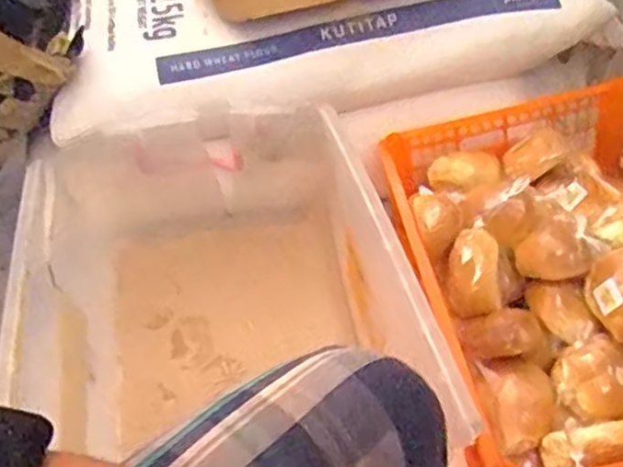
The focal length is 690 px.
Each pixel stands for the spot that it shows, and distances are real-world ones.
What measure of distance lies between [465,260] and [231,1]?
16.72 inches

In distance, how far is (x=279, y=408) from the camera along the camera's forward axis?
387 millimetres

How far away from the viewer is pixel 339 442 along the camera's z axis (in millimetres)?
376

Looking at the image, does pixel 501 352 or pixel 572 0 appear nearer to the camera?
pixel 501 352

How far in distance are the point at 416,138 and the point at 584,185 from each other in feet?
0.663

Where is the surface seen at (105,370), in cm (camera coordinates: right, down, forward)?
(-22.3, 14.9, 76.8)

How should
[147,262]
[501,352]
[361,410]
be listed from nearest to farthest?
[361,410], [501,352], [147,262]

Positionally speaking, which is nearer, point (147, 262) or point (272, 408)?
point (272, 408)

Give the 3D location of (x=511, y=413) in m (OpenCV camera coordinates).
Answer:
(0.185, 0.166, 0.643)

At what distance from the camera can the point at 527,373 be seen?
0.656 metres

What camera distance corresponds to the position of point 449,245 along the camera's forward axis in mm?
707

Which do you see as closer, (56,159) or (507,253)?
(507,253)

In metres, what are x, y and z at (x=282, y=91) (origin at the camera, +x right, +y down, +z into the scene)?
(-0.034, -0.172, 0.829)

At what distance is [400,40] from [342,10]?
8.1 cm

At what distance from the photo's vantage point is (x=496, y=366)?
2.182 feet

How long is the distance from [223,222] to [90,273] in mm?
173

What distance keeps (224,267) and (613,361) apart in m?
0.466

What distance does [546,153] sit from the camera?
31.27 inches

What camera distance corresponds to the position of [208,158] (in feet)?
2.718

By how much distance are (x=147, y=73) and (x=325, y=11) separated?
228 mm

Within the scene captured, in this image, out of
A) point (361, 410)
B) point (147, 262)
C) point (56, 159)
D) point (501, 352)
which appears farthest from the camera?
point (147, 262)

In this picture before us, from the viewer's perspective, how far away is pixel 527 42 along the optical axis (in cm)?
84.7

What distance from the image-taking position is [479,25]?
837mm
